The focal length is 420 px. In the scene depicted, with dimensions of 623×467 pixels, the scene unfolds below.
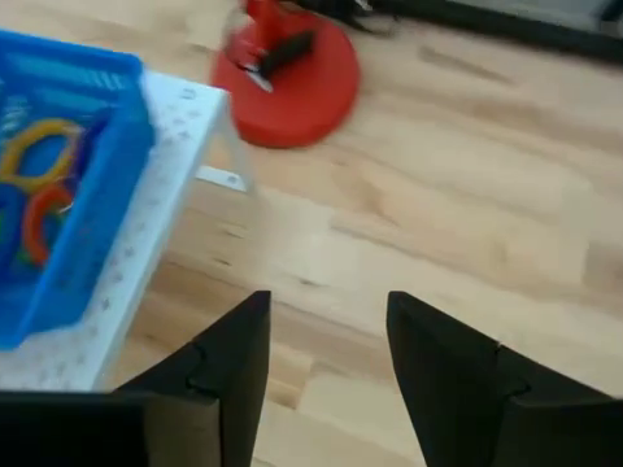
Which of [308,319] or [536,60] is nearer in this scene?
[308,319]

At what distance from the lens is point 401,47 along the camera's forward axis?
43.8cm

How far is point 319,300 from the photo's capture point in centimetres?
36.5

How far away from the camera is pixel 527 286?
361 millimetres

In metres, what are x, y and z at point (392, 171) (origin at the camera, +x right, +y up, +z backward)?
(0.075, 0.057, -0.398)

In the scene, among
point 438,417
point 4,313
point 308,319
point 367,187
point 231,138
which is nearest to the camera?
point 438,417

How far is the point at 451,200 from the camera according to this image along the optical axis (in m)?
0.39

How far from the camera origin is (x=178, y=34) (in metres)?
0.46

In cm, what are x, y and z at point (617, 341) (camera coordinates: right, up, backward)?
(24.3, -8.6, -34.5)

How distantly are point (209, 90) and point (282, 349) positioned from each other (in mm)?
213

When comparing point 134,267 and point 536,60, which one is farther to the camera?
point 536,60

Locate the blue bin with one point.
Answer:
(4, 195)

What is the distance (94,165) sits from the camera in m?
0.21

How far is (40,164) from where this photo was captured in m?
0.26

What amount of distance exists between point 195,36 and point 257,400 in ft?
1.51

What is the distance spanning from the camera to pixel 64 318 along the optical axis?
8.27 inches

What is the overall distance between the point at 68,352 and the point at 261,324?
7.66 inches

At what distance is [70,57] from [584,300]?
411mm
